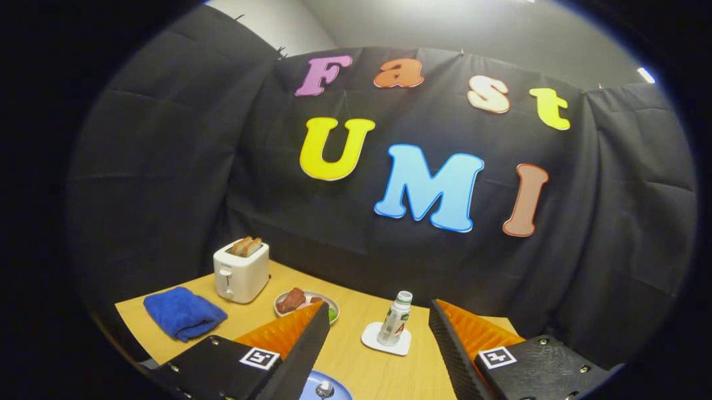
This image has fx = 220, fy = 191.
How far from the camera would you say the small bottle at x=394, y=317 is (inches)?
It's 17.7 in away.

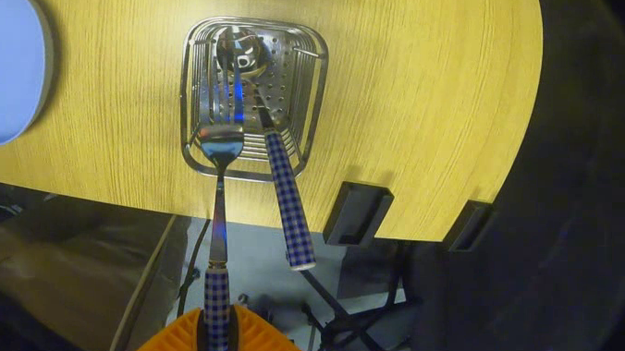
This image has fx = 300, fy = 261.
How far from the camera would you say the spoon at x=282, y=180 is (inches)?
It's 7.0 in away.

